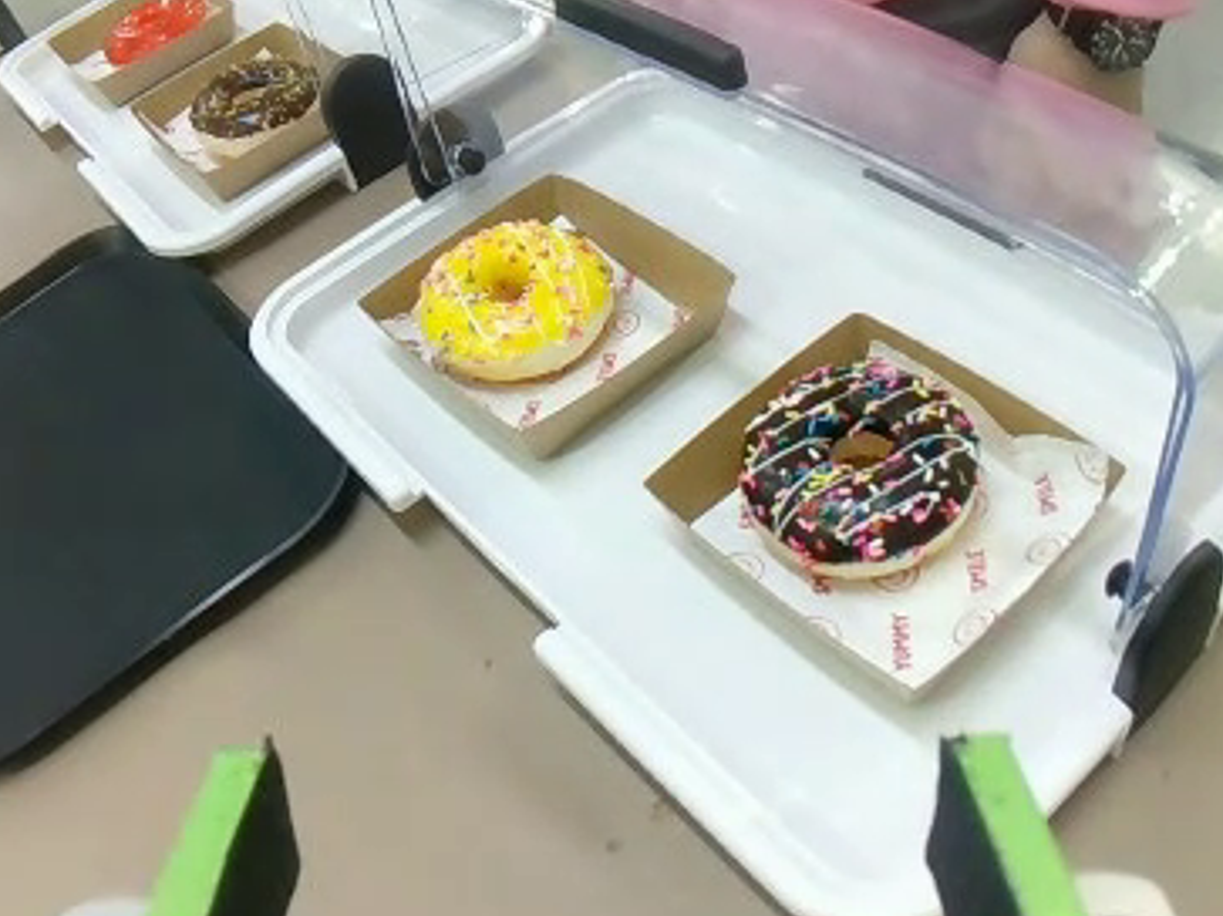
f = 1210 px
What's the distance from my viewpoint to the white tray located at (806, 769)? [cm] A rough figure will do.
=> The camera is 39 cm from the white tray located at (806, 769).
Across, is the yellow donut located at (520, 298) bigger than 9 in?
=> no
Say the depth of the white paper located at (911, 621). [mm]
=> Roughly 432 mm from the viewpoint.
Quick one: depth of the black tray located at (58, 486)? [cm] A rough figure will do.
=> I'd estimate 60 cm.
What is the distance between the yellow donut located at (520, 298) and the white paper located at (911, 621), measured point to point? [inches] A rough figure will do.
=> approx 9 in
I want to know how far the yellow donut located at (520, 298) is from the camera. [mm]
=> 569 mm from the camera.
